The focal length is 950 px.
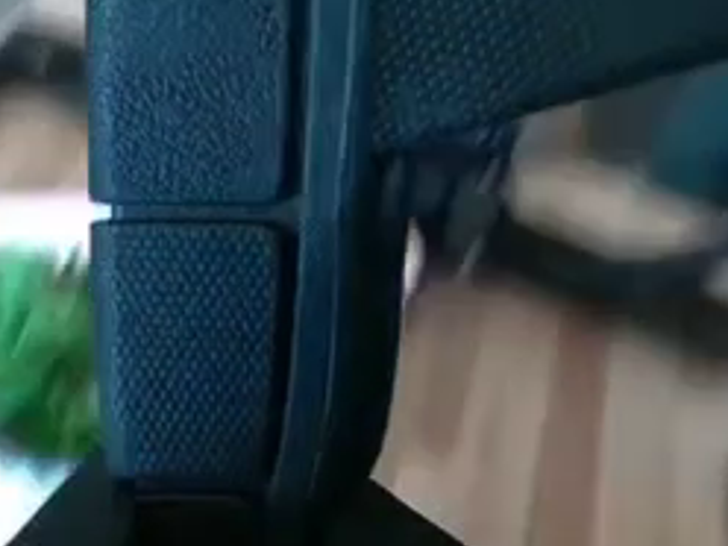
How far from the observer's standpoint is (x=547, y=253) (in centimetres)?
83.4

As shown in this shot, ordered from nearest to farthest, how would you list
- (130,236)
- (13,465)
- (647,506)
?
(130,236) < (13,465) < (647,506)

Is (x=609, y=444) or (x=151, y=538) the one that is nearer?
(x=151, y=538)

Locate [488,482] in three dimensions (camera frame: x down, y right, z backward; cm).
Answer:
(14.1, 8.0, -66.6)

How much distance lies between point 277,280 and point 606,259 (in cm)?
79.0

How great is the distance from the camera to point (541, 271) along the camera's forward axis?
82.5 cm

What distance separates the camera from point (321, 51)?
80mm

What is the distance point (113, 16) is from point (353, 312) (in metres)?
0.032

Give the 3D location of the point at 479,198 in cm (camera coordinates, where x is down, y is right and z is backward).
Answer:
(-6.0, 8.9, -82.8)

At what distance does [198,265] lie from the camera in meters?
0.081

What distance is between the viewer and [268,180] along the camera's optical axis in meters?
0.081

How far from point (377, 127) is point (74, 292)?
0.396 metres

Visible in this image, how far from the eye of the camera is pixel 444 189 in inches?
32.39

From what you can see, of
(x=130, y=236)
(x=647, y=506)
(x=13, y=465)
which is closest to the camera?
(x=130, y=236)

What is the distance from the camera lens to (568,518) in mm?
668

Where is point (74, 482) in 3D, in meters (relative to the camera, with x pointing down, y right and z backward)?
(0.020, -0.028, -0.088)

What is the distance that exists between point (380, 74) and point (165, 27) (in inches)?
0.71

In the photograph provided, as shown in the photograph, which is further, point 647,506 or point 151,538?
point 647,506

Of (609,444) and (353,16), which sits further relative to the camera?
(609,444)

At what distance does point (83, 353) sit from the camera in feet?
1.438

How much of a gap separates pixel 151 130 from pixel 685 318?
0.801 meters

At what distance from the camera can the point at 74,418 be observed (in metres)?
0.433
